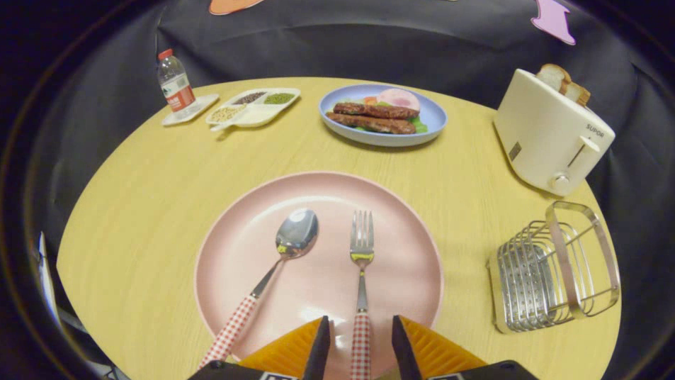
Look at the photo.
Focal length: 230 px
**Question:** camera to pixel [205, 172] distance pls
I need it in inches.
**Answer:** 11.1 in

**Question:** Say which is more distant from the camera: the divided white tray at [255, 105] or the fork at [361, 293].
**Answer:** the divided white tray

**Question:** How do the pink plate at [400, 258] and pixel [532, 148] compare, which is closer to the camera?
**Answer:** the pink plate at [400, 258]

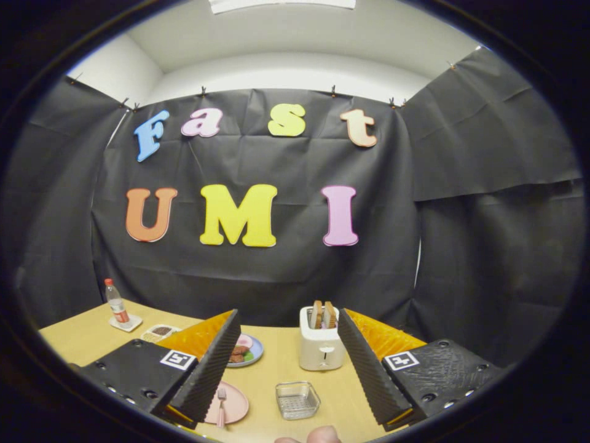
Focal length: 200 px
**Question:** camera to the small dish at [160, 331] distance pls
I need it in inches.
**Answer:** 18.0 in

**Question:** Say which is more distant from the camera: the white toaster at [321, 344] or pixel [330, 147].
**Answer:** pixel [330, 147]

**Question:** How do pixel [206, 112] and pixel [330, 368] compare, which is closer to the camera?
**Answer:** pixel [330, 368]

